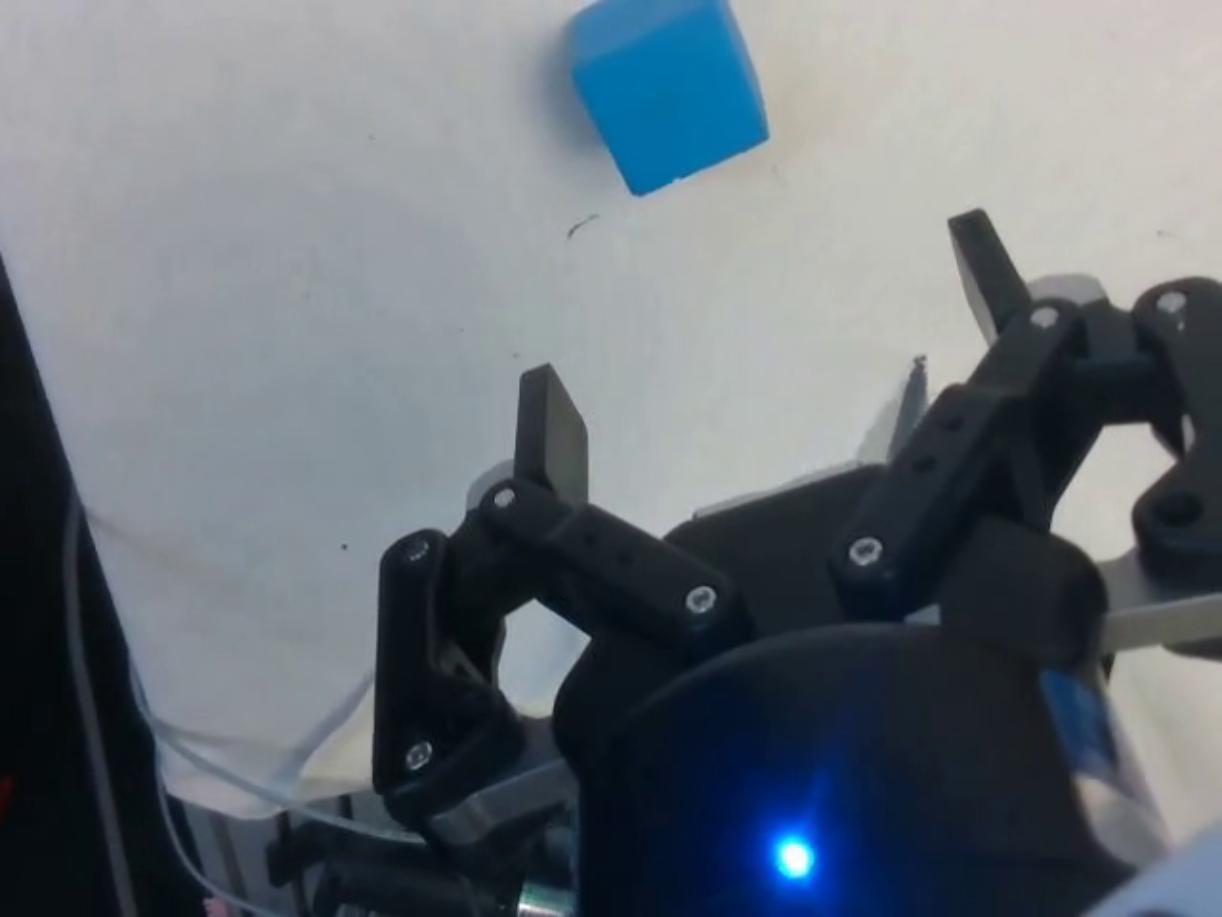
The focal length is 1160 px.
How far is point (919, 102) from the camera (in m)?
0.42
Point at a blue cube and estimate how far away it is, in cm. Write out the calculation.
Pixel: (663, 75)
Edges: (589, 111), (743, 45)
Size in pixels = sqrt((743 - 589)^2 + (111 - 45)^2) = 168 px
True size ≈ 5.2 cm
Depth = focal length * true size / size in pixels = 1160 * 5.2 / 168 = 35.9 cm
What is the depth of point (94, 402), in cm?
52.2
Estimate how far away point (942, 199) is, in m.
0.45
